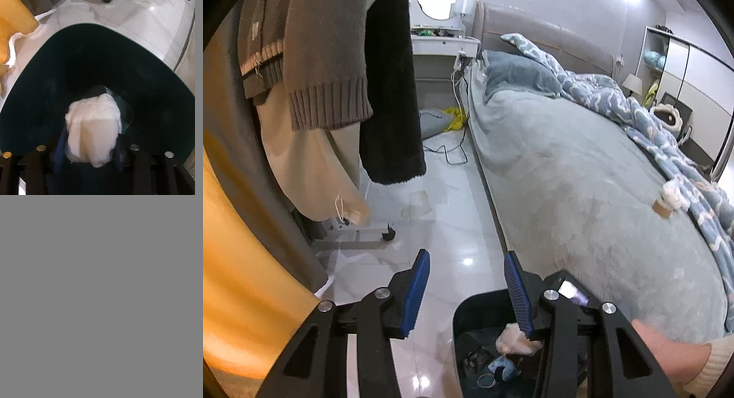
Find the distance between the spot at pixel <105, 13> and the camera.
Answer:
41.6 cm
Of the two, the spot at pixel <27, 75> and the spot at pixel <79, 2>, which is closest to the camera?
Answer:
the spot at pixel <27, 75>
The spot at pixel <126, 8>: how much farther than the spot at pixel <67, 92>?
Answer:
14.0 cm
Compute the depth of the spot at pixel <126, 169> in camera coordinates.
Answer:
6.4 cm
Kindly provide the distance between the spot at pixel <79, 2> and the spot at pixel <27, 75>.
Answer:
52.6 cm
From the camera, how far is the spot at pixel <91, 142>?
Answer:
8.3 cm
